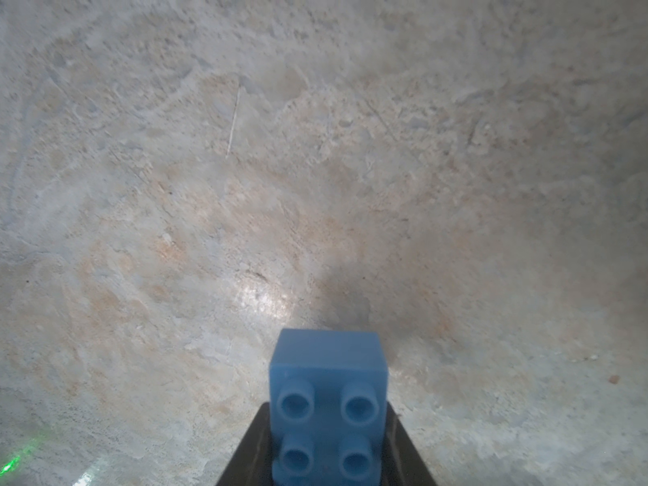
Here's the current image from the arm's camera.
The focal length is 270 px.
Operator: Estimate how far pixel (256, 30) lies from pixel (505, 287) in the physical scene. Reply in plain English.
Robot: 4.9 inches
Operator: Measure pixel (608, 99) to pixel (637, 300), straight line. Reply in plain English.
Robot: Best guess: 2.6 inches.
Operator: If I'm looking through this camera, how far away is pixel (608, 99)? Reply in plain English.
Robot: Pixel (608, 99) sits about 3.5 inches away.
